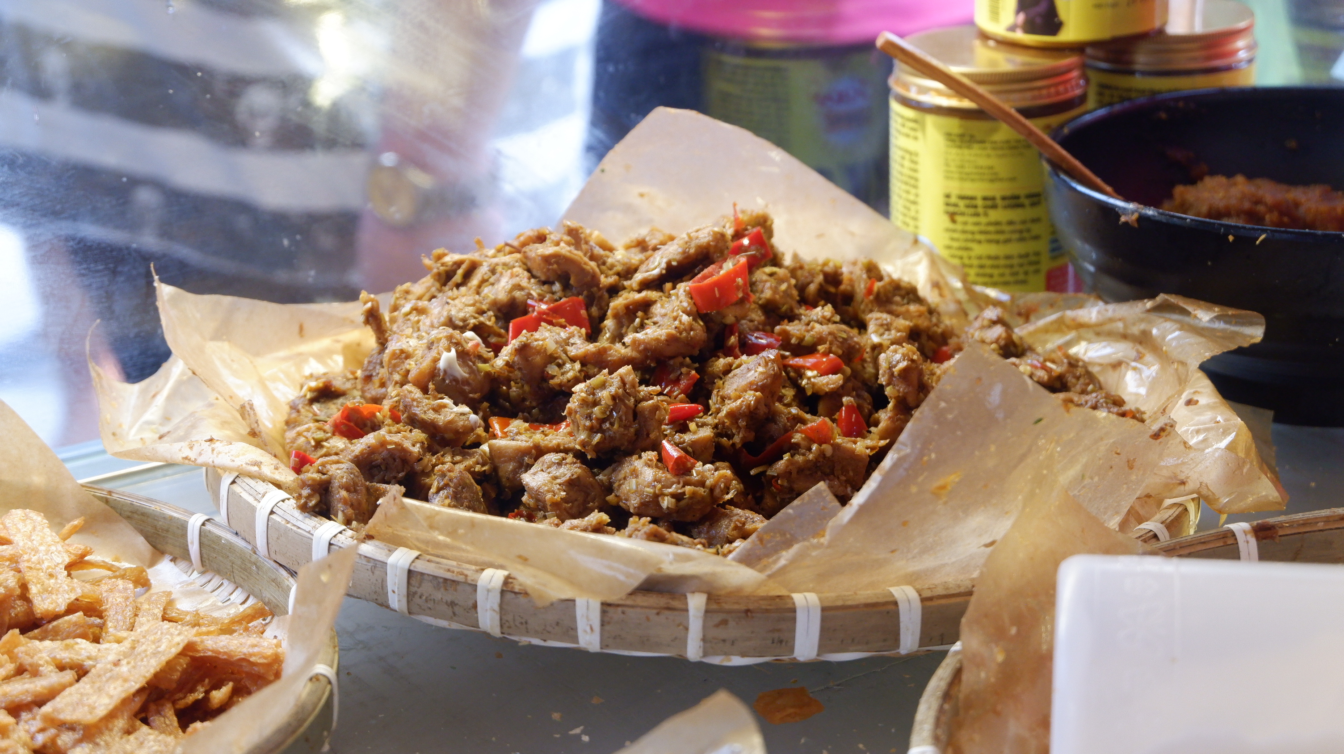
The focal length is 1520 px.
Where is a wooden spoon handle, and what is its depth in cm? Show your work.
Pixel: (993, 109)
Edge pixels: (880, 34), (1123, 198)
Span in pixels = √((1123 − 880)² + (198 − 34)²) = 293 px
Physical span ≈ 12.2 cm
Depth = focal length × physical span / span in pixels = 1520 × 12.2 / 293 = 63.3 cm
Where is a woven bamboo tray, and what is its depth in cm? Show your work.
Pixel: (623, 616)
Edge pixels: (219, 508), (1180, 529)
Span in pixels = √((1180 − 219)² + (529 − 508)²) = 961 px
Physical span ≈ 29.4 cm
Depth = focal length × physical span / span in pixels = 1520 × 29.4 / 961 = 46.5 cm
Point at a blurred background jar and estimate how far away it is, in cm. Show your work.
Pixel: (983, 159)
Edge pixels: (969, 24), (999, 288)
Span in pixels = √((999 − 969)² + (288 − 24)²) = 266 px
Physical span ≈ 12.4 cm
Depth = focal length × physical span / span in pixels = 1520 × 12.4 / 266 = 70.9 cm
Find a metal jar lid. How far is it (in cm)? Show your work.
Pixel: (992, 70)
Edge pixels: (898, 63), (1086, 80)
Span in pixels = √((1086 − 898)² + (80 − 63)²) = 189 px
Physical span ≈ 8.6 cm
Depth = focal length × physical span / span in pixels = 1520 × 8.6 / 189 = 69.2 cm
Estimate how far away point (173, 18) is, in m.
0.706
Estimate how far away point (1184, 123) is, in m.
0.685
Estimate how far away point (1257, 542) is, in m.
0.480
